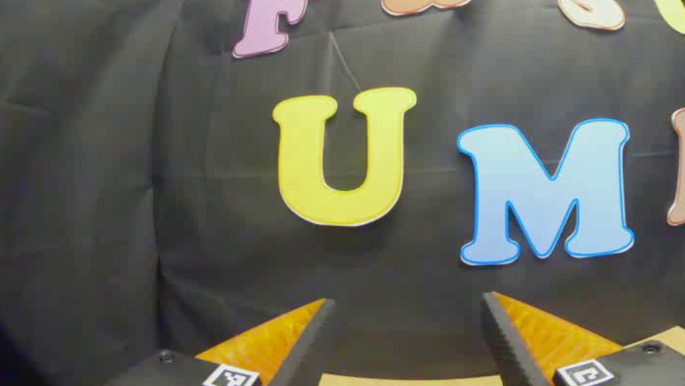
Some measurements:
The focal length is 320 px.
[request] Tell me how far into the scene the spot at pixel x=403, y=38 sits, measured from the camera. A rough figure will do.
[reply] I'd estimate 62 cm.
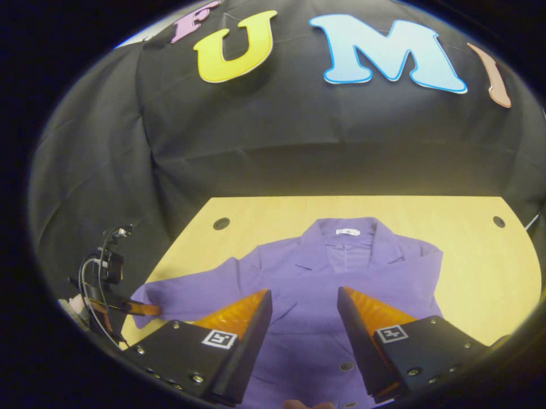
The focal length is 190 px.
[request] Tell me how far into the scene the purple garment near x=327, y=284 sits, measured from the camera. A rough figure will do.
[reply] I'd estimate 29 cm.
